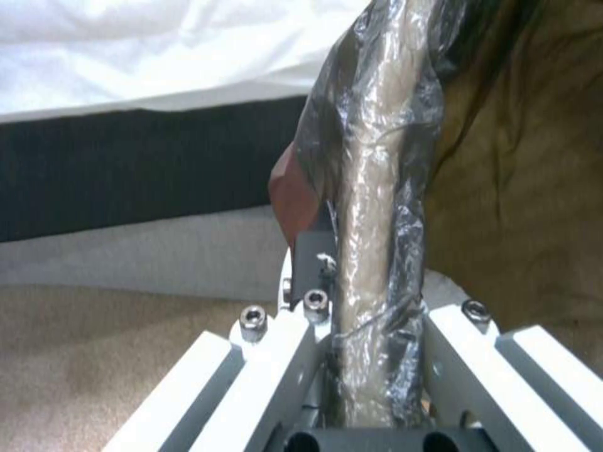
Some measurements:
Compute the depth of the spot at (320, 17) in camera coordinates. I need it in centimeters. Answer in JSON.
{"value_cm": 25.4}
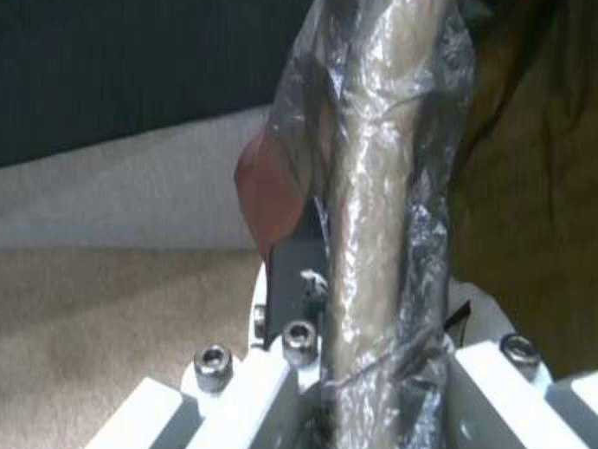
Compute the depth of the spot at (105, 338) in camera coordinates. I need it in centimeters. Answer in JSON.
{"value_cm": 50.0}
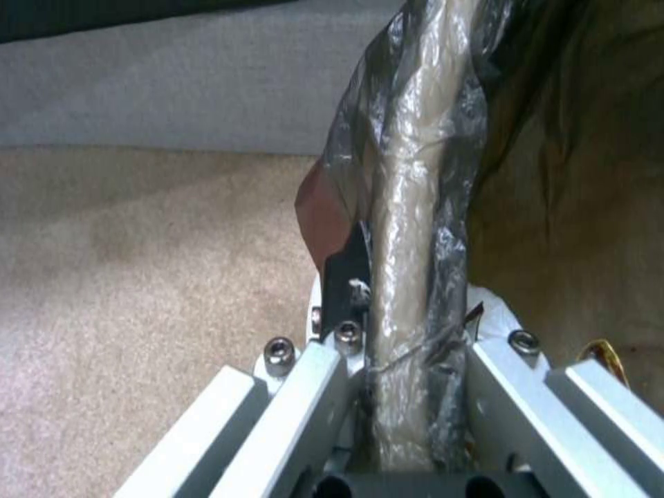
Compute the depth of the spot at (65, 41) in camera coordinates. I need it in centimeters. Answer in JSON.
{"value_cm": 35.8}
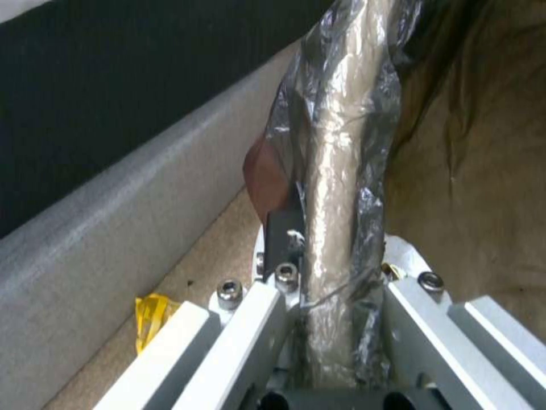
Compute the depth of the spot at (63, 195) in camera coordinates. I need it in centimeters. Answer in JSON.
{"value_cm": 27.7}
